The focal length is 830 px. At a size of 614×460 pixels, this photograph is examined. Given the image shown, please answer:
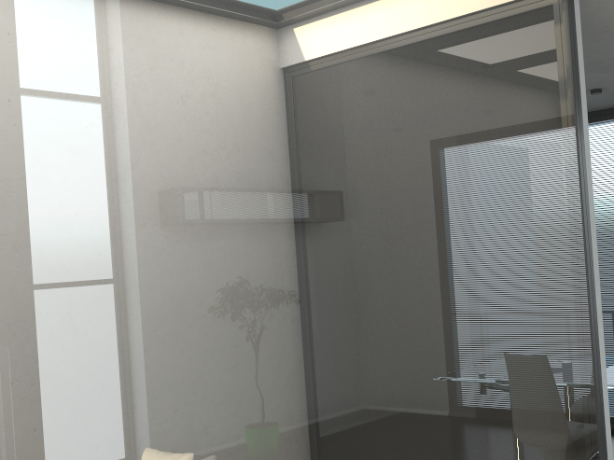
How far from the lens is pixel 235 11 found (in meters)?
2.10

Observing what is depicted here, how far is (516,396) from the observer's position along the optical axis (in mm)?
2925

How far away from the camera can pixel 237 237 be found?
204 centimetres

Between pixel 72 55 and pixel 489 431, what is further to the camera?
pixel 489 431

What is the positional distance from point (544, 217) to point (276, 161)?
4.69 ft

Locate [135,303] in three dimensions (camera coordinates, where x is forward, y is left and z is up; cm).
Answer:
(182, 37, -16)

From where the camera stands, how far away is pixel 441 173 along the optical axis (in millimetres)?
2692

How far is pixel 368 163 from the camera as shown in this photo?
2.42 meters

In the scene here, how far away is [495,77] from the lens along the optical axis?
2.98m

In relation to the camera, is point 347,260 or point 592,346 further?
point 592,346

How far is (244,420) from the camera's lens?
2.01m

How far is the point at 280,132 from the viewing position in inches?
85.7

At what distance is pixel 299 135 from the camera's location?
2.23 m

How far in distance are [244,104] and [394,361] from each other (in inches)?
35.0

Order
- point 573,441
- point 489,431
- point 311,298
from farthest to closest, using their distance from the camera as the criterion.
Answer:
1. point 573,441
2. point 489,431
3. point 311,298

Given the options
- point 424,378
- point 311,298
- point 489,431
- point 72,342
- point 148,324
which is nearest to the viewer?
point 72,342

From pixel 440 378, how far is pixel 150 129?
1.26m

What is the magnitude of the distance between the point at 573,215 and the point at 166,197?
2024mm

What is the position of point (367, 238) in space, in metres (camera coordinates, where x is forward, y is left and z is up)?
(2.40, -0.18, -0.02)

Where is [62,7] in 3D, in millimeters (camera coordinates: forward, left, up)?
(1758, 499, 456)

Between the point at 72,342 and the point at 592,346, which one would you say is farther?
the point at 592,346

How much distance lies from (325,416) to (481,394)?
771mm

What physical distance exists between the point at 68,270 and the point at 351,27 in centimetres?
114
